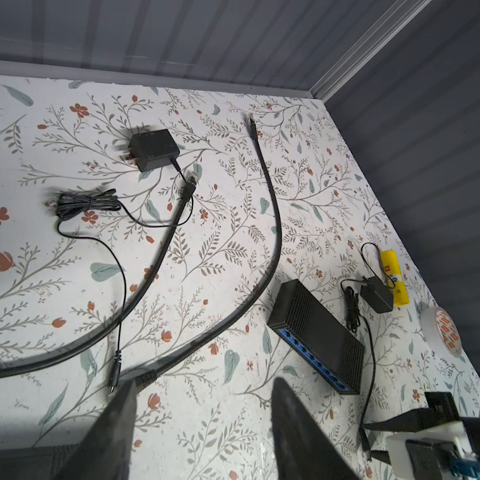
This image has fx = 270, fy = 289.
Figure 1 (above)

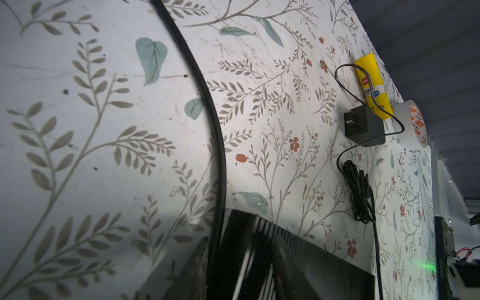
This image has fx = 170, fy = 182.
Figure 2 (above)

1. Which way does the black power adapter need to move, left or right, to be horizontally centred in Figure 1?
right
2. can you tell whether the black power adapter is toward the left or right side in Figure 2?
right
